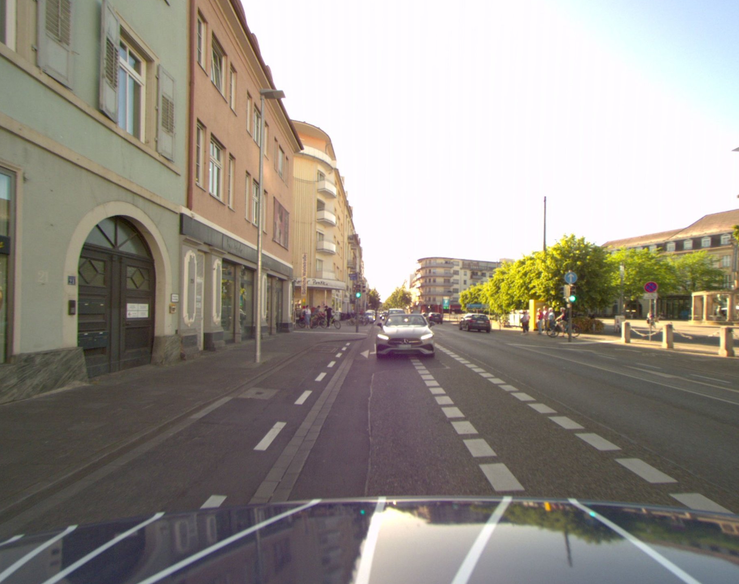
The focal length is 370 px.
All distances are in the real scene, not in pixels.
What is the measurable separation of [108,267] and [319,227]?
106 ft

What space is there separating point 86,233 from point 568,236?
29.4 m

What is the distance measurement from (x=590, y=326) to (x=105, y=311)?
1098 inches

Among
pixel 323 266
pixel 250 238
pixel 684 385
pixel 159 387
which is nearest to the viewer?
pixel 159 387

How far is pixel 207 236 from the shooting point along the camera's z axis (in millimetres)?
11141

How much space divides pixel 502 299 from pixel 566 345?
797 inches

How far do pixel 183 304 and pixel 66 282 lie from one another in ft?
11.4

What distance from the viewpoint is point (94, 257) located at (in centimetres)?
734

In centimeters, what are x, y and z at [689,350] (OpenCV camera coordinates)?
(1433, 265, 1592)

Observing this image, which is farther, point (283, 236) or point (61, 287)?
point (283, 236)

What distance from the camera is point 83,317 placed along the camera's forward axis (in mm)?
7015

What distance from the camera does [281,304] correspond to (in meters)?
21.5

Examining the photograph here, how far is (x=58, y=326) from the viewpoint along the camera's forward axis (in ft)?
20.4

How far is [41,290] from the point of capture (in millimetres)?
5950

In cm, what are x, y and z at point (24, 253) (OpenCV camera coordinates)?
(-505, -54, 567)

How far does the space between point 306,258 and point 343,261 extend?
63.4 feet

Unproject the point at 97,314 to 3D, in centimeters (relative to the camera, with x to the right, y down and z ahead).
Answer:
(-524, 46, 735)

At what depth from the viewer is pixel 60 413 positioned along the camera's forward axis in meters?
5.44

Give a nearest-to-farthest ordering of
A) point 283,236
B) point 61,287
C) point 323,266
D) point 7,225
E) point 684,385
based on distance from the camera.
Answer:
point 7,225 → point 61,287 → point 684,385 → point 283,236 → point 323,266

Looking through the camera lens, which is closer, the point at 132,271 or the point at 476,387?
the point at 476,387

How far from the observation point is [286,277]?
2081 cm

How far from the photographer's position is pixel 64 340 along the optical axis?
636cm

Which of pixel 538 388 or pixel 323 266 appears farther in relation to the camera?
pixel 323 266
